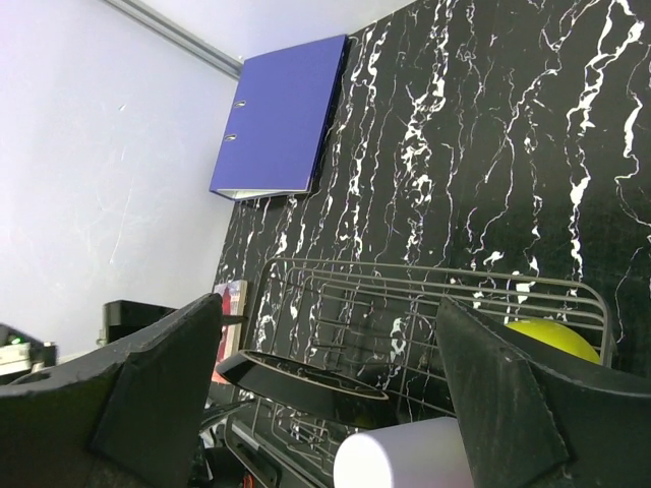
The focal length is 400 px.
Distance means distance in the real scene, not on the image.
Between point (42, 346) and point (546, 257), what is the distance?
479mm

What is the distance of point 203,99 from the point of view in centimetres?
89.1

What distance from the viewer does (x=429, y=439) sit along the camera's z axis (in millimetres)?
322

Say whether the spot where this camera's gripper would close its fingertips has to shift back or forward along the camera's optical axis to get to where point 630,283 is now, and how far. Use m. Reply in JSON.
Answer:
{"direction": "forward", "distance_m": 0.182}

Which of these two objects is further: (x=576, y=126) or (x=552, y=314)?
(x=576, y=126)

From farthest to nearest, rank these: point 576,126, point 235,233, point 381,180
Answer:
point 235,233
point 381,180
point 576,126

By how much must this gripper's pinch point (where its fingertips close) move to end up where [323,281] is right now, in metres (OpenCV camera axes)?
(-0.007, 0.031, 0.472)

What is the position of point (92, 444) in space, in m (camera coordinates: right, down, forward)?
(-0.042, 0.034, 0.069)

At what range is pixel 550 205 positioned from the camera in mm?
396

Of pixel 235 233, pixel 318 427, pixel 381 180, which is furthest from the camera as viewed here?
pixel 235 233

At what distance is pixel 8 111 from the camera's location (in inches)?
26.64

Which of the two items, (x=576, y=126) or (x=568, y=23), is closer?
(x=576, y=126)

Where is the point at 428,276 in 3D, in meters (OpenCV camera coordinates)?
(0.120, 0.033, 0.482)

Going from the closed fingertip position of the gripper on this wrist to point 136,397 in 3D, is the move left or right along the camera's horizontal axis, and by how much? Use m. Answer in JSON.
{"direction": "left", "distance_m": 0.040}

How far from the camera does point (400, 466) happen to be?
283mm

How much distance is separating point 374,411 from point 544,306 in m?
0.188

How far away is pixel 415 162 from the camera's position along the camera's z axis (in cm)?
54.4

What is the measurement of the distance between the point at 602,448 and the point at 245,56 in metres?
0.984

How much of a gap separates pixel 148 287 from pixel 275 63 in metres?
0.542

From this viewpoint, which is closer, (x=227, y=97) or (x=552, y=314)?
(x=552, y=314)

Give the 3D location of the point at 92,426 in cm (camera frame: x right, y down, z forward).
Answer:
(-4.2, 3.1, 6.9)

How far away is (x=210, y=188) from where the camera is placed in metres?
0.866

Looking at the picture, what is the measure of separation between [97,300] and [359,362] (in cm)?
55.3

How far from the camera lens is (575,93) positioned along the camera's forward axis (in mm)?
407

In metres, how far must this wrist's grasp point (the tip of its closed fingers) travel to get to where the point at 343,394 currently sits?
0.227

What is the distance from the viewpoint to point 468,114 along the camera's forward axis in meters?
0.500

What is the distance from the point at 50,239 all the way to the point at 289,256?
0.441 metres
